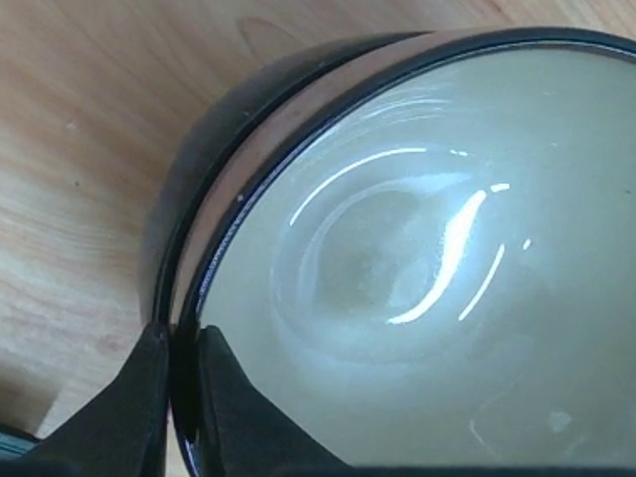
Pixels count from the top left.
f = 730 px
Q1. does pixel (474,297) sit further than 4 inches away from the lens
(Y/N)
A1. Y

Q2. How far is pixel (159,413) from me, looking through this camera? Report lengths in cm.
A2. about 9.3 centimeters

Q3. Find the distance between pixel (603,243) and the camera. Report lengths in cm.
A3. about 18.2 centimeters

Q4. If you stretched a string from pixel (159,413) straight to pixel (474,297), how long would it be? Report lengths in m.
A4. about 0.113 meters

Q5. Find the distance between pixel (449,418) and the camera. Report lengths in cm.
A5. about 19.1 centimeters

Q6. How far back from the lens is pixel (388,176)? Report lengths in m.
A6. about 0.171 meters

